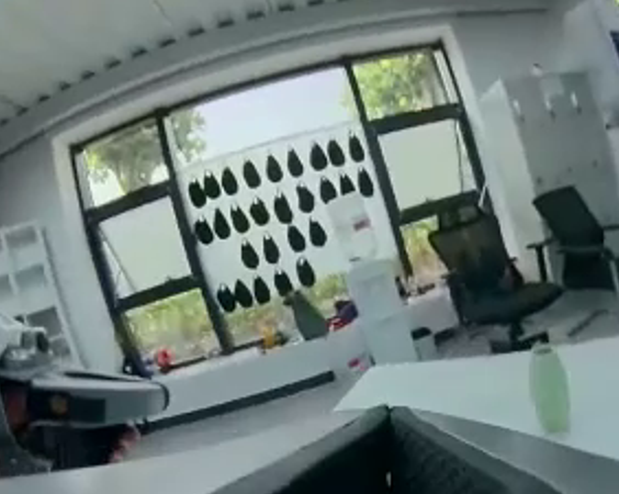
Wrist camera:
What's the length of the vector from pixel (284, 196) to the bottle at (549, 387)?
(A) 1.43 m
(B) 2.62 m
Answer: B
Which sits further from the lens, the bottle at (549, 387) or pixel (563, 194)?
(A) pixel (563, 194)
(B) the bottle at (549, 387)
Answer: A
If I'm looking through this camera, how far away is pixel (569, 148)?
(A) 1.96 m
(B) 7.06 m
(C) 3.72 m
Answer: A
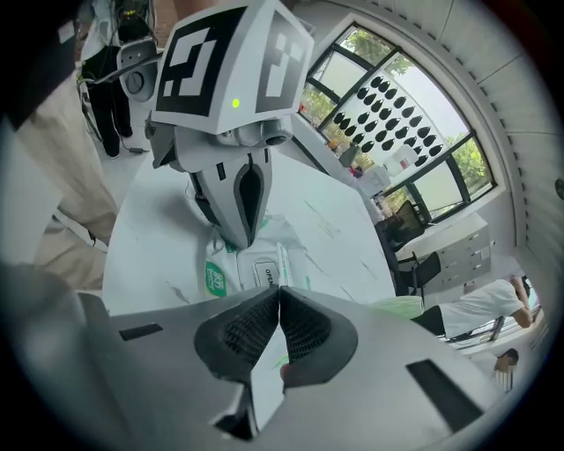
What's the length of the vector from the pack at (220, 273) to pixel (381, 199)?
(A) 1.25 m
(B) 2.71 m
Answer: B
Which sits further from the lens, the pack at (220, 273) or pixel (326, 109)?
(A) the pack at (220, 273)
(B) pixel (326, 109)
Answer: B
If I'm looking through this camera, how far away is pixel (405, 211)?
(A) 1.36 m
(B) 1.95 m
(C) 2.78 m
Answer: A
